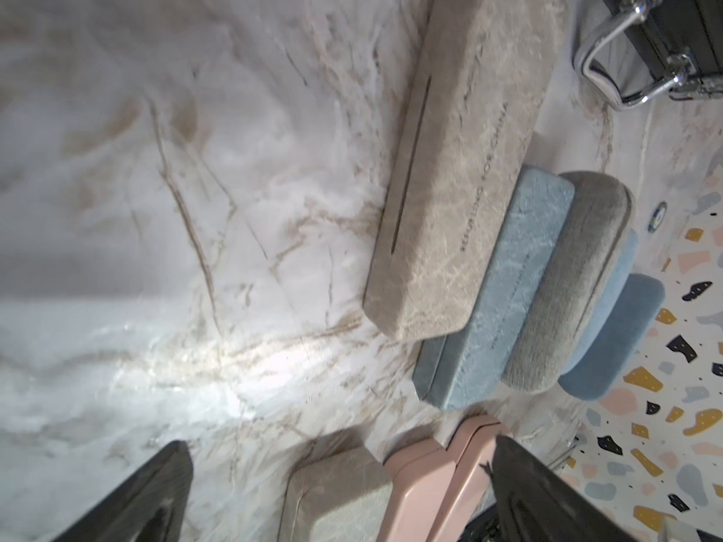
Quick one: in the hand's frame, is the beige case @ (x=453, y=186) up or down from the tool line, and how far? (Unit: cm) Up: 6 cm.
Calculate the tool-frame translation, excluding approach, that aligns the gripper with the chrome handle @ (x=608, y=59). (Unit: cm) Right: 20 cm / up: 12 cm.
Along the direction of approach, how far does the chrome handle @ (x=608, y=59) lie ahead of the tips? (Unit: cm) 21 cm.
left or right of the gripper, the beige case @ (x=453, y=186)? Right.
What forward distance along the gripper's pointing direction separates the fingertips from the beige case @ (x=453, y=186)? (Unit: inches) 3 in.
